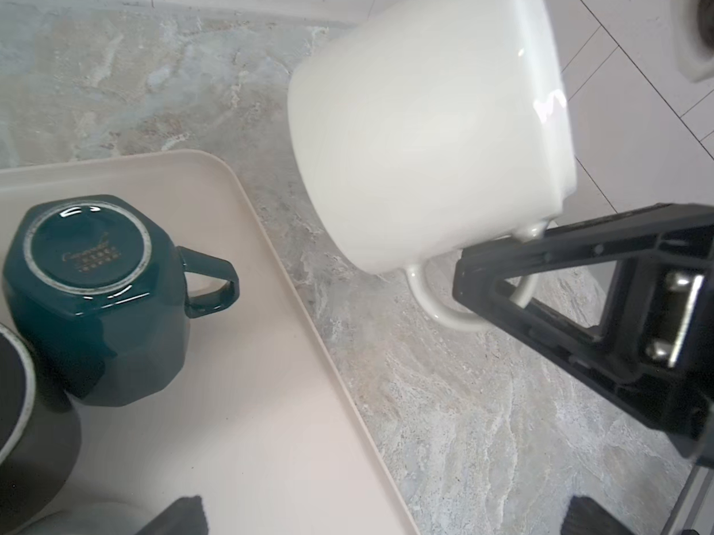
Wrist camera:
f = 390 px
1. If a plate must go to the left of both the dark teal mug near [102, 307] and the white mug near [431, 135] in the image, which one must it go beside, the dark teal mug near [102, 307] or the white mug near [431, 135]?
the dark teal mug
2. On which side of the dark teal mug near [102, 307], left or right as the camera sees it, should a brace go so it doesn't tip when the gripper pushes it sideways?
left
